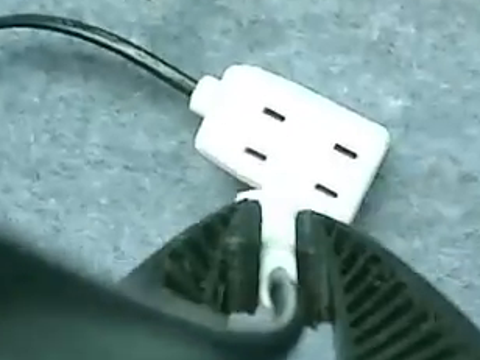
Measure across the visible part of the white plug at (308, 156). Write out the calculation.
Physical span ≈ 4.1 cm
Edges: (246, 185), (380, 125)
Span in pixels = √((380 - 246)² + (185 - 125)²) = 147 px
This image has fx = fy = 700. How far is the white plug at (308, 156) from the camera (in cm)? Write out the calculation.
Depth = focal length · physical span / span in pixels = 700 · 4.1 / 147 = 19.5 cm
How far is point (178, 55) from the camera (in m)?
0.214
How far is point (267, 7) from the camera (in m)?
0.205
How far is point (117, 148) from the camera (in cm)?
22.4
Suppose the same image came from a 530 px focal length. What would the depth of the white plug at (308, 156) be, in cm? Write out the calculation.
Depth = focal length · physical span / span in pixels = 530 · 4.1 / 147 = 14.8 cm
